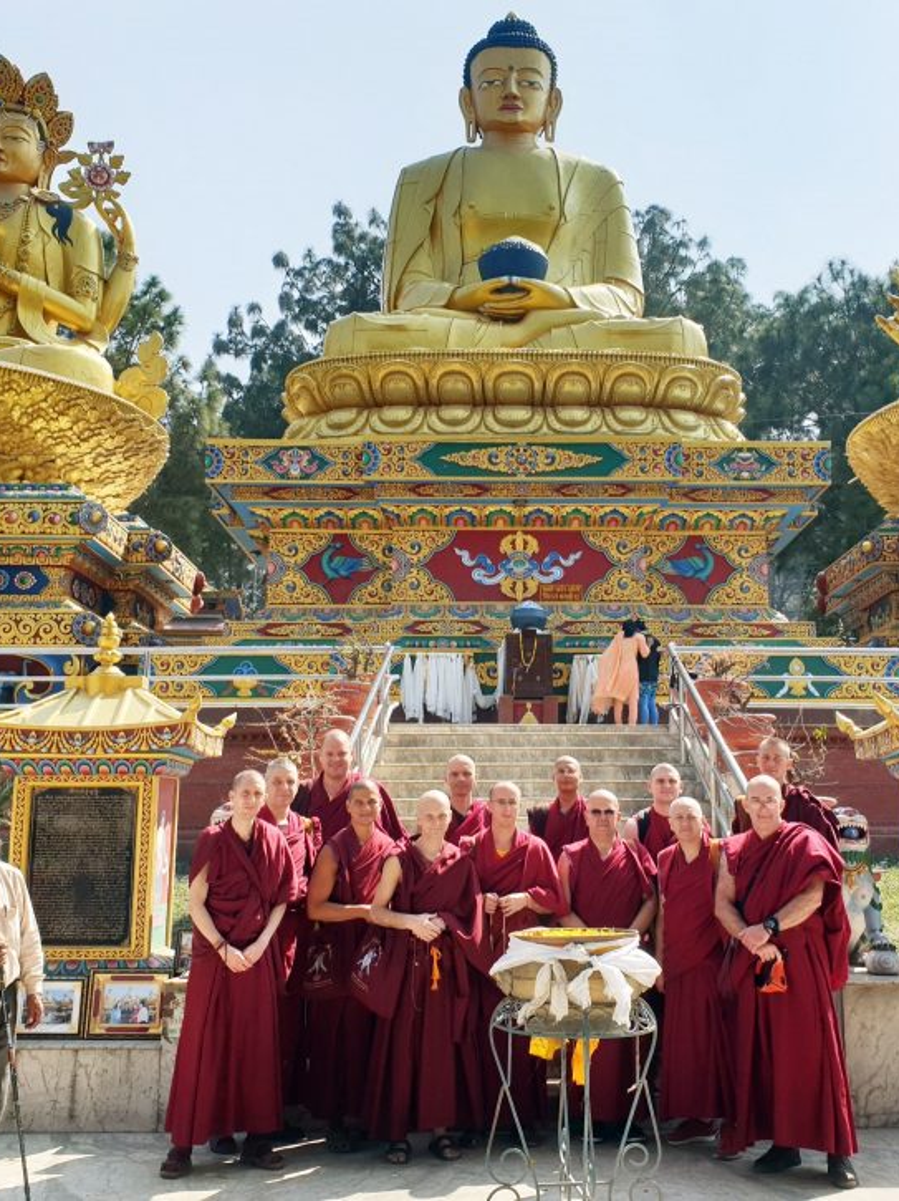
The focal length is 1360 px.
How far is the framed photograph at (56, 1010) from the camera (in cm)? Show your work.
Endpoints: (20, 1006), (82, 1006)
Actual span: about 28.3 cm
Apparent span = 82 - 20 = 62 px
Depth = focal length * actual span / apparent span = 1360 * 28.3 / 62 = 620.8 cm
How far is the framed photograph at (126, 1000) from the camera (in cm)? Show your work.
Endpoints: (90, 1004), (162, 1004)
Actual span: about 33.0 cm
Apparent span = 162 - 90 = 72 px
Depth = focal length * actual span / apparent span = 1360 * 33.0 / 72 = 623.3 cm
